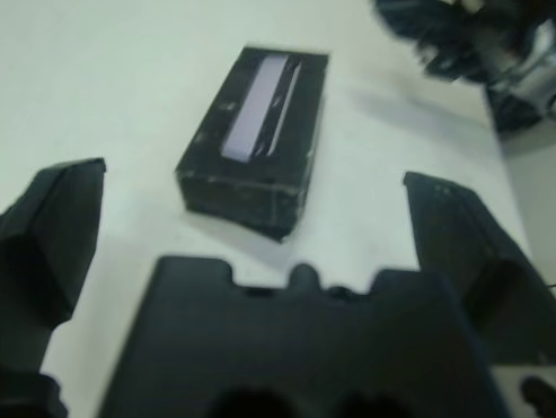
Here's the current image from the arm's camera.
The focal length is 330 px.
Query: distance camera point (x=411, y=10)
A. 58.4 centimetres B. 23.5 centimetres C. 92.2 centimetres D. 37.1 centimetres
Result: B. 23.5 centimetres
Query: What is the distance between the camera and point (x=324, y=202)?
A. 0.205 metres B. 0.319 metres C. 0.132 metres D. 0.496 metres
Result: A. 0.205 metres
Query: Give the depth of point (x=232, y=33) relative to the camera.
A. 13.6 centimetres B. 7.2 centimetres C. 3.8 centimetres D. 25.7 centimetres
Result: D. 25.7 centimetres
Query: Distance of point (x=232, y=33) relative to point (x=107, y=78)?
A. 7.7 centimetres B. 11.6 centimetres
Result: B. 11.6 centimetres
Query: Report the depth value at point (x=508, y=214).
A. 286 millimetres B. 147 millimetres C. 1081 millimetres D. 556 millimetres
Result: A. 286 millimetres
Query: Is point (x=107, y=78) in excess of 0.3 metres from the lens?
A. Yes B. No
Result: B. No
